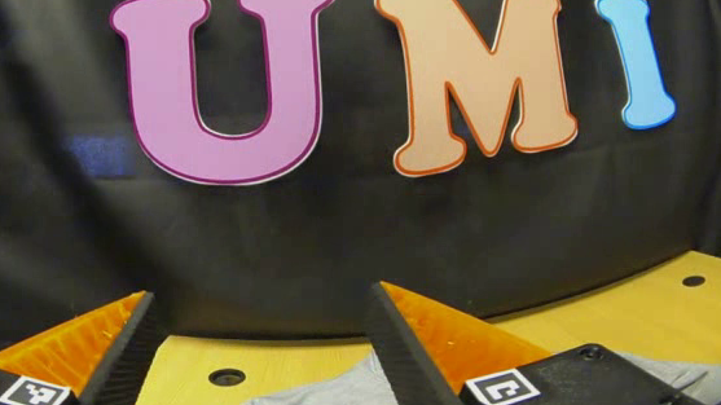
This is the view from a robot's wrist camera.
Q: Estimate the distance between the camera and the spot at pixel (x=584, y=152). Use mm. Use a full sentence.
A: The distance between the lens and the spot at pixel (x=584, y=152) is 613 millimeters.
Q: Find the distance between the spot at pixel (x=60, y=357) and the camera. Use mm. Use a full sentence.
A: The spot at pixel (x=60, y=357) lies at roughly 84 millimeters from the camera.
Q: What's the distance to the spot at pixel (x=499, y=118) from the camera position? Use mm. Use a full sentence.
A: The photo places the spot at pixel (x=499, y=118) at a depth of 580 millimeters.
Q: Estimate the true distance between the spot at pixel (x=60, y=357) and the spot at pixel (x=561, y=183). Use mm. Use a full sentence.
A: Measured in 3D, the distance from the spot at pixel (x=60, y=357) to the spot at pixel (x=561, y=183) is 670 millimeters.
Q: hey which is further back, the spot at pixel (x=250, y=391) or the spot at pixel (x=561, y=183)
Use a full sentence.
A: In terms of distance to the camera, between the spot at pixel (x=250, y=391) and the spot at pixel (x=561, y=183) the larger belongs to the spot at pixel (x=561, y=183).
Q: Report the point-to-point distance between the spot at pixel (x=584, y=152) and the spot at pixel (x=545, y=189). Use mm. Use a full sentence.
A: The segment joining the spot at pixel (x=584, y=152) and the spot at pixel (x=545, y=189) has a length of 99 millimeters.
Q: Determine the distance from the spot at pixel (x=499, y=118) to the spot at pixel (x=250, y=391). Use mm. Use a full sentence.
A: The spot at pixel (x=250, y=391) lies at a distance from the spot at pixel (x=499, y=118) of about 548 millimeters.
